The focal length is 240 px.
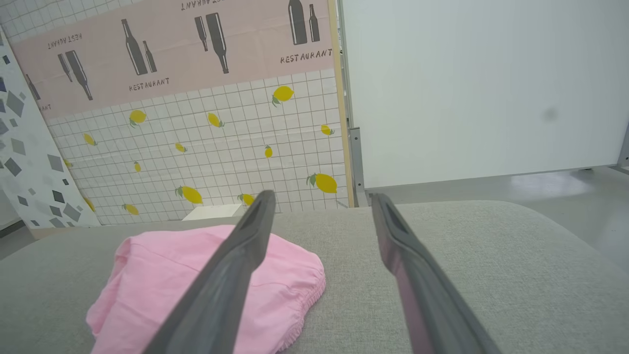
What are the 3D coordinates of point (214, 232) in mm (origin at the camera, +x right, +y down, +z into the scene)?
(-124, 70, 297)

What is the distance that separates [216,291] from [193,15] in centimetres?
97.5

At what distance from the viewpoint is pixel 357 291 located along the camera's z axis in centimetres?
26.9

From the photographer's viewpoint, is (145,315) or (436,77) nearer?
(145,315)

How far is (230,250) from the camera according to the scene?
7.8 cm

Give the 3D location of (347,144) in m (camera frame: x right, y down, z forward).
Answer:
(0.116, -0.110, 0.882)

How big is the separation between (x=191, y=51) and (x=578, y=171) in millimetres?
1590

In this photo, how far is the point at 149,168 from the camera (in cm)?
102.5

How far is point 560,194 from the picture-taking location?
103.2 centimetres

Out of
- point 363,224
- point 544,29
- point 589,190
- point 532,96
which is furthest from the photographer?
point 589,190

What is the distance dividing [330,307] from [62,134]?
4.508 feet

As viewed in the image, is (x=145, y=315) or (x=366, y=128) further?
(x=366, y=128)

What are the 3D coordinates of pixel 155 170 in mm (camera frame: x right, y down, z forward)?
(-682, -18, 1026)

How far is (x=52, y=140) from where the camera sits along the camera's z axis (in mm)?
1019

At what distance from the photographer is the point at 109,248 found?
43.3 centimetres

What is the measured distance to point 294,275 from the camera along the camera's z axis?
25.9 centimetres

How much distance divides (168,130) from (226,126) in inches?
9.58

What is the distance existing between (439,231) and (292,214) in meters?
0.250

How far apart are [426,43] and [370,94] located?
0.253 metres

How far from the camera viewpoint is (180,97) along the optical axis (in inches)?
34.98

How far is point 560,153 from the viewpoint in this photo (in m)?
0.955

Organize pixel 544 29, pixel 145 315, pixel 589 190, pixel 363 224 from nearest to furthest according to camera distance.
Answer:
1. pixel 145 315
2. pixel 363 224
3. pixel 544 29
4. pixel 589 190

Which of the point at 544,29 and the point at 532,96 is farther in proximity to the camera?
the point at 532,96
